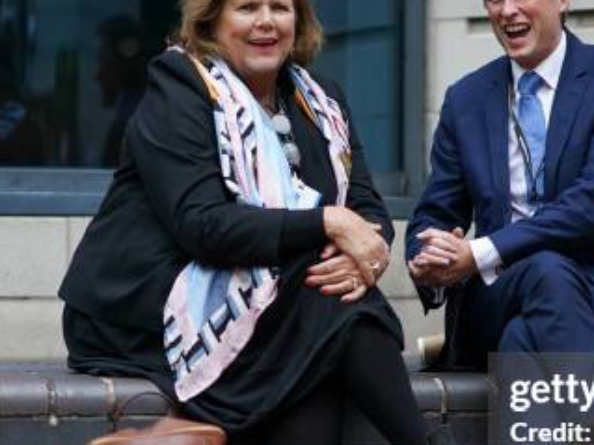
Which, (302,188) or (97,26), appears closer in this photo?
(302,188)

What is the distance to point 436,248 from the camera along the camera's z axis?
6051mm

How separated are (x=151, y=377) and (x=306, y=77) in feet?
3.40

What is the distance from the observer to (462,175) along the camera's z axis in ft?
21.2

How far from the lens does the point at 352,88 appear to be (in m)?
8.16

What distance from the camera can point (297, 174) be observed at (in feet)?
19.8

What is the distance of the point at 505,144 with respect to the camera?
6.29m

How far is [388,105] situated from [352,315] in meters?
2.59

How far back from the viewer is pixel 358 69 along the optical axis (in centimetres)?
816

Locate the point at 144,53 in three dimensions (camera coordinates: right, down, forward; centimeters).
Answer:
(-58, -64, 807)

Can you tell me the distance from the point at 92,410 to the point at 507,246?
1.25 meters

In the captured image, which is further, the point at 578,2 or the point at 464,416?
the point at 578,2

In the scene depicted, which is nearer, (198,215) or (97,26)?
(198,215)

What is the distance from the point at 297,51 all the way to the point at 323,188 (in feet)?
1.48

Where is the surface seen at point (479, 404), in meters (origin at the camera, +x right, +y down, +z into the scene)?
(0.52, 0.52, 6.05)

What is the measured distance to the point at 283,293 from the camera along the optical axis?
5706mm

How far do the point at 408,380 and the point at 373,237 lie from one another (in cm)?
41

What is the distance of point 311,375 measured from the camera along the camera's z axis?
5.66 m

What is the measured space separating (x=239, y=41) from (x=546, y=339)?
3.95 ft

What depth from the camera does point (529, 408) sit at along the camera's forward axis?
570 centimetres

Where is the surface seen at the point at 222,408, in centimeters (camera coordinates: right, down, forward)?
(-20, 50, 572)
